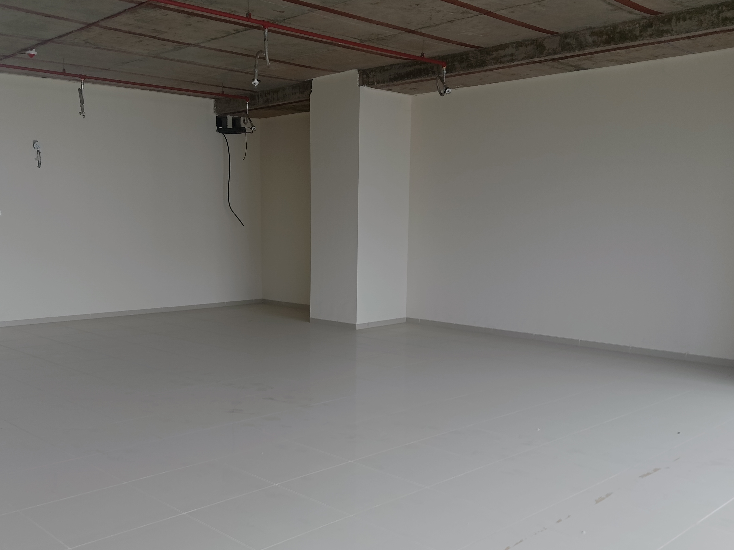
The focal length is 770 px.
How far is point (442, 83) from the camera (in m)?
8.080
